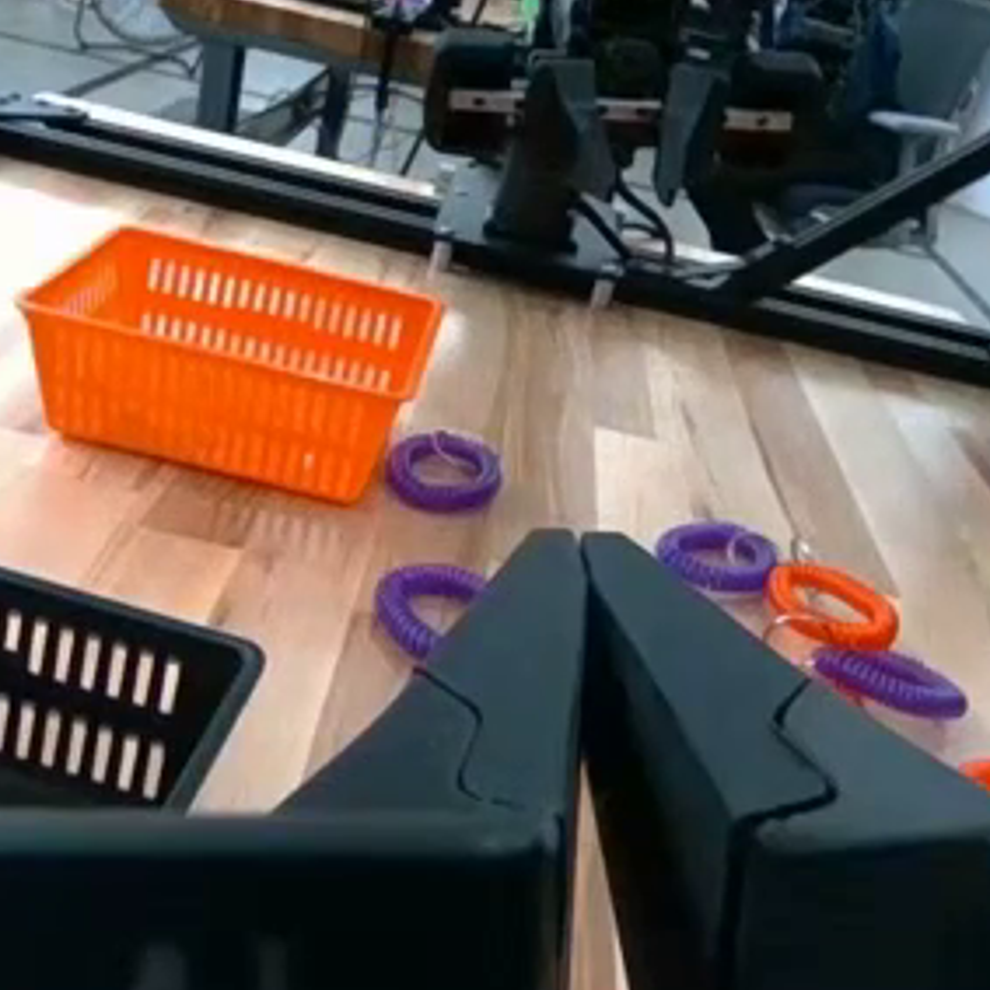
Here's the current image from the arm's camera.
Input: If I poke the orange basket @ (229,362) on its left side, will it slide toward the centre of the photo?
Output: yes
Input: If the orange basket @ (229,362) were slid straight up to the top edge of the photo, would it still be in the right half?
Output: no
